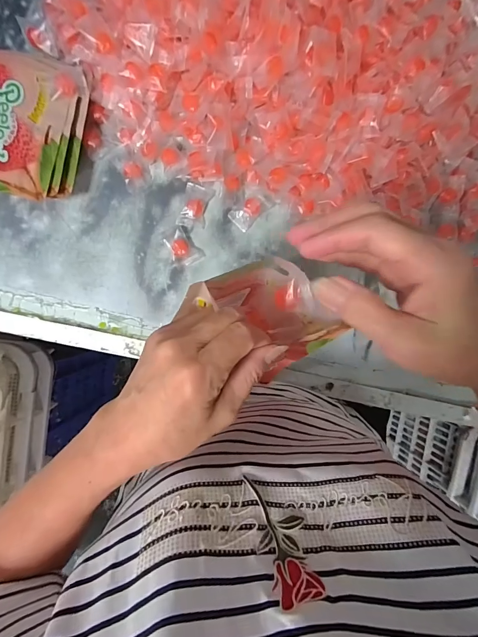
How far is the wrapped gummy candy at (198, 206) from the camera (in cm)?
43.2
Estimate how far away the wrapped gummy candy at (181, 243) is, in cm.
43.2
